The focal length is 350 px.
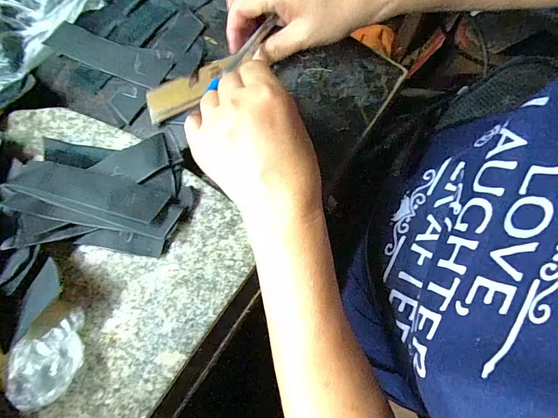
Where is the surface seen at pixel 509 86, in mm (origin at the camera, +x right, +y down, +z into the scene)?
(218, -116, 333)

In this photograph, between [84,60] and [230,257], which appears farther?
[84,60]

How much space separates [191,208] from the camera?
0.934ft

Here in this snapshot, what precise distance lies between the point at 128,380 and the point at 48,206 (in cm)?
14.5

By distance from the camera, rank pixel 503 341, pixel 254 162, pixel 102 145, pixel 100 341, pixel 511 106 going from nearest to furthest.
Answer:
pixel 503 341, pixel 254 162, pixel 100 341, pixel 102 145, pixel 511 106

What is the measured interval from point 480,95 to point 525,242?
0.699 feet

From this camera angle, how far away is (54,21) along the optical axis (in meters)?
0.33

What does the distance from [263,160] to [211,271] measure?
0.11 m

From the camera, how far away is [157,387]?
264mm

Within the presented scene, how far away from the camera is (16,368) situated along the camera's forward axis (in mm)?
242

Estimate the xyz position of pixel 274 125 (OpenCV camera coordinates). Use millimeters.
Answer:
(-3, -52, 219)

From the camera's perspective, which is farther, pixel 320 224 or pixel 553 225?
pixel 320 224

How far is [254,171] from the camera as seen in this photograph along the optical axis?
0.23 meters

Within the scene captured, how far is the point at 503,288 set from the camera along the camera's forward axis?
18.9 centimetres

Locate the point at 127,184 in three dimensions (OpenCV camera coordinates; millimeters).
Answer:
(-120, -20, 279)

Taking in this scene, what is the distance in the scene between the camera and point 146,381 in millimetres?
266

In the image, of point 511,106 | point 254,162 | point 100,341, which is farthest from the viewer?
point 511,106

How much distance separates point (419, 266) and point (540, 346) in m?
0.12

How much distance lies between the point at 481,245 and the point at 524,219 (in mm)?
27

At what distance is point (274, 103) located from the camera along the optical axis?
0.713 feet

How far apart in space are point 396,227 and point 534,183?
0.371ft

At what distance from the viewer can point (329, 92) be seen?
31.8 cm

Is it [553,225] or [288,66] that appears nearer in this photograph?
[553,225]
